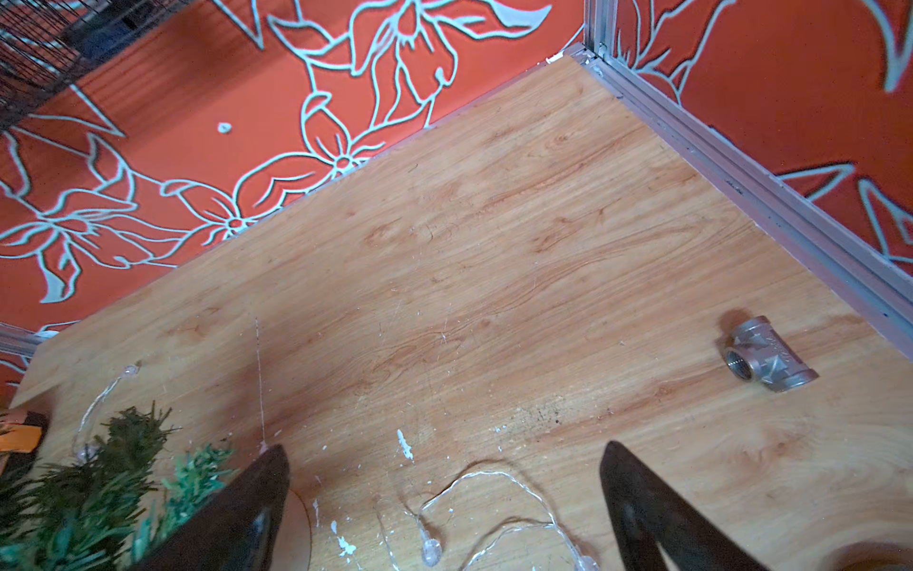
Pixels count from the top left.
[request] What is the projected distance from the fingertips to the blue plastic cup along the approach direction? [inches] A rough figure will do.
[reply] No blue plastic cup in view, so I can't say.
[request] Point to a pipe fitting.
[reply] (763,354)
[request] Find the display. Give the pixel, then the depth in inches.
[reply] I can't spot any display.
